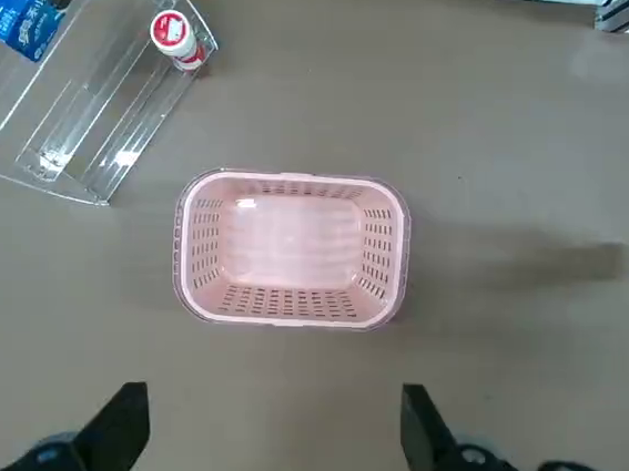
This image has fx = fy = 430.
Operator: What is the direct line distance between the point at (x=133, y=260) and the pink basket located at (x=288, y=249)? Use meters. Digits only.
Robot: 0.262
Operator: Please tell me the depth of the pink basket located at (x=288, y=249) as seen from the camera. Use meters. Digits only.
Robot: 0.721
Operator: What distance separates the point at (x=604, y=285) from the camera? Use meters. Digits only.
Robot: 0.764
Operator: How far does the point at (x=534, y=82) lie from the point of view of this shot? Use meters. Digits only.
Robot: 0.735
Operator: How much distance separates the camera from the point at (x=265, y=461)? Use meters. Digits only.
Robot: 0.744
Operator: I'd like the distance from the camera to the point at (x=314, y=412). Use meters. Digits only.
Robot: 0.745
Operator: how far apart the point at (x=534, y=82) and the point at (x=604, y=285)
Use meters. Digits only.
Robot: 0.373
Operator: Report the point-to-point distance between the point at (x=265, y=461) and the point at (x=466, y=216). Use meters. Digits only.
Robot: 0.554
